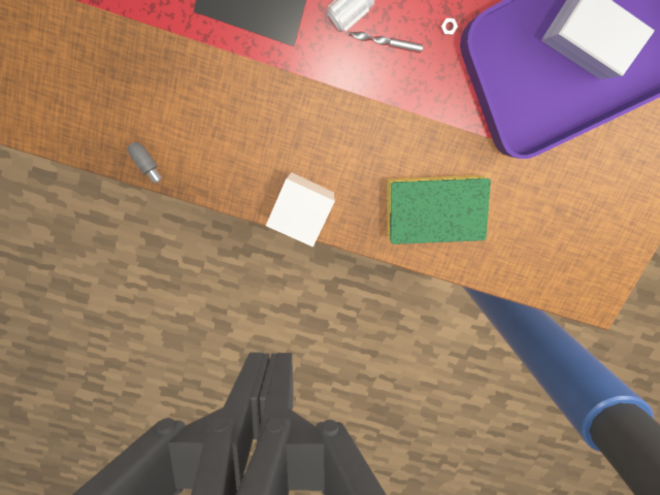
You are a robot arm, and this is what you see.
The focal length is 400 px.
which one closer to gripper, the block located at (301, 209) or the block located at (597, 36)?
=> block located at (301, 209)
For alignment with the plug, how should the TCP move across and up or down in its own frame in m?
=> left: 0.174 and up: 0.044
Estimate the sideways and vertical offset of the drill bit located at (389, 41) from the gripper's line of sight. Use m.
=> right: 0.075 and up: 0.157
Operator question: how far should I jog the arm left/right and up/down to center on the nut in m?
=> right: 0.137 and up: 0.171
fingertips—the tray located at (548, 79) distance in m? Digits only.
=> 0.409
